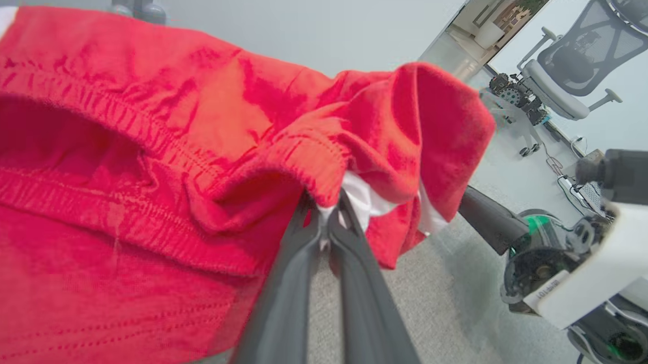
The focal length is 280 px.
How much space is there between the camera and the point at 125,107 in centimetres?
10.7

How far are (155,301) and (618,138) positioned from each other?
11.943ft

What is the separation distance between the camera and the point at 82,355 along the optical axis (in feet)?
0.269

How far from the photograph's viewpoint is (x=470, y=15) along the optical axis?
11.917 feet

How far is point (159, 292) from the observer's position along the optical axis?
104 millimetres

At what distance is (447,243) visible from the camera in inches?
9.57

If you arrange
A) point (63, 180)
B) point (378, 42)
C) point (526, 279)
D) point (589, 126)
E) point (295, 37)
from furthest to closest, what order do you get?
point (589, 126) → point (378, 42) → point (295, 37) → point (526, 279) → point (63, 180)

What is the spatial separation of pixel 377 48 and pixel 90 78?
2.992 feet

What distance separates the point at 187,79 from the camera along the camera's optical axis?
0.134 m

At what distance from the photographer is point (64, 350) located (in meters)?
0.080

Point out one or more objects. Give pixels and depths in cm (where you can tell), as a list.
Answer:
- white strip [357, 191]
- office chair [582, 63]: 167.2 cm

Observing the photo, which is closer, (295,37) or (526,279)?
(526,279)

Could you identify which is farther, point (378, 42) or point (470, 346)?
point (378, 42)

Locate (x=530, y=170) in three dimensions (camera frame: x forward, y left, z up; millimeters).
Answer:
(1762, -1317, 71)

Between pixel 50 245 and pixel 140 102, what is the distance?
0.065 meters

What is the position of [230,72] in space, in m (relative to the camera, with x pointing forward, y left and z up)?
(0.156, 0.054, 0.063)

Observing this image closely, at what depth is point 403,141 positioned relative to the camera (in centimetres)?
11.4

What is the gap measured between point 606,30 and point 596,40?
6.9cm
